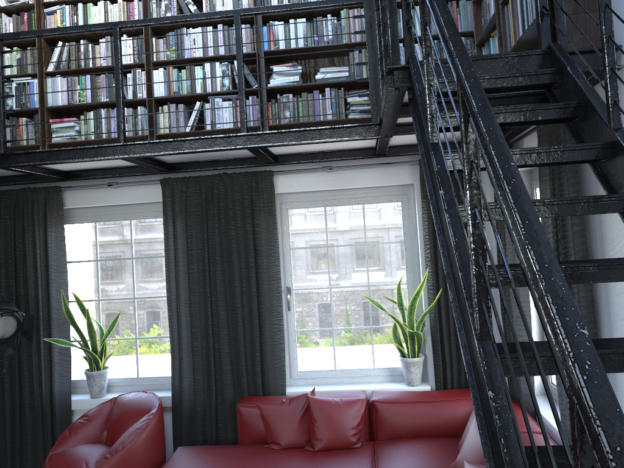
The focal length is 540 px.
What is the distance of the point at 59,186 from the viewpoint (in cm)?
452

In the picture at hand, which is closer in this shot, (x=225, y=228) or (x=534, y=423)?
(x=534, y=423)

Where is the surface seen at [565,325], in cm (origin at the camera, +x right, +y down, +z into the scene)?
(31, 14, 67)

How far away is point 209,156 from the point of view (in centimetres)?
423

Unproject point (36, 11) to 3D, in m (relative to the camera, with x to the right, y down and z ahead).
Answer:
(-2.24, -1.64, 4.39)

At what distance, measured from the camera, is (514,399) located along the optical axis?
12.4 ft

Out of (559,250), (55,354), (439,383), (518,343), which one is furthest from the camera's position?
(55,354)

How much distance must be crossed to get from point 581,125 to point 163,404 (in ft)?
12.4

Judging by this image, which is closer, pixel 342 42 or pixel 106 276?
pixel 342 42

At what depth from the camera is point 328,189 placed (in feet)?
14.7

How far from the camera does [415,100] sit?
7.14 feet

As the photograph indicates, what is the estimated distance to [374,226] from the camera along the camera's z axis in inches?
176

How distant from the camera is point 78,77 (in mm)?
4355

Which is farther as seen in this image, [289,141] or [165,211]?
[165,211]

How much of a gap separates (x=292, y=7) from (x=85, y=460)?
3.31 meters

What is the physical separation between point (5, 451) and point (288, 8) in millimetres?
4180

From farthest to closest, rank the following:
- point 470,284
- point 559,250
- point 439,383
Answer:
point 439,383, point 559,250, point 470,284

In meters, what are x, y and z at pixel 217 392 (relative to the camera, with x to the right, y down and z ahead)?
(-0.76, 1.44, 4.32)

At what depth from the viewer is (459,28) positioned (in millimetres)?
4083

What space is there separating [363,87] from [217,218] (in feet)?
5.17

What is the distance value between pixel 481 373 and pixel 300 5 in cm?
290

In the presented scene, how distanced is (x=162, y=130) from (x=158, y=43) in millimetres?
700

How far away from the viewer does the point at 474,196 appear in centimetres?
119
